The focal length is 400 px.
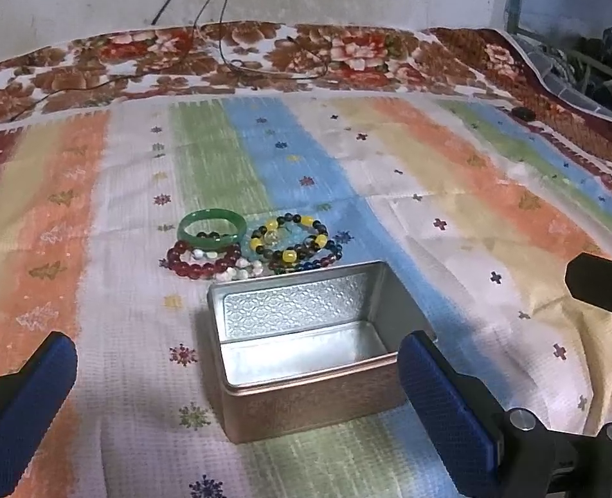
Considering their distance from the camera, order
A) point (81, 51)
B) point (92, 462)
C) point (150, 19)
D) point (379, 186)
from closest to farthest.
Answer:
1. point (92, 462)
2. point (379, 186)
3. point (81, 51)
4. point (150, 19)

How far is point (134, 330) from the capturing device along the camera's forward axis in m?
0.306

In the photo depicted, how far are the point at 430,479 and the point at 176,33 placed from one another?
1181mm

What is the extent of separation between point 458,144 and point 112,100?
70.7 cm

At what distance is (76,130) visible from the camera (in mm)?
598

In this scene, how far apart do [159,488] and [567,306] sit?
43.2 centimetres

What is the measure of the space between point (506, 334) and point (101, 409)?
1.165 feet

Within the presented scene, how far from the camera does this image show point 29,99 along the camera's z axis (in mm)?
709

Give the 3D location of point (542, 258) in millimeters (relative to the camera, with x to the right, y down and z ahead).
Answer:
(307, 17, 443)

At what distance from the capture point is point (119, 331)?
30.2cm

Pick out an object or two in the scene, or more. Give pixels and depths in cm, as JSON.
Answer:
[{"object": "open tin box", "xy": [305, 349], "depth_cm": 31.9}]

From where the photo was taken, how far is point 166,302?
33.9 cm

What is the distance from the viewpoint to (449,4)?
119.6cm

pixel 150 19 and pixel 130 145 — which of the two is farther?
pixel 150 19

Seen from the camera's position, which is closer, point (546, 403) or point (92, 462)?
point (92, 462)

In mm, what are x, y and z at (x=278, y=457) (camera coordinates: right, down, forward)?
(-14, 142, 244)

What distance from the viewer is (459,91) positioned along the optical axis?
1.021m

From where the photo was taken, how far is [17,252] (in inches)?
13.96
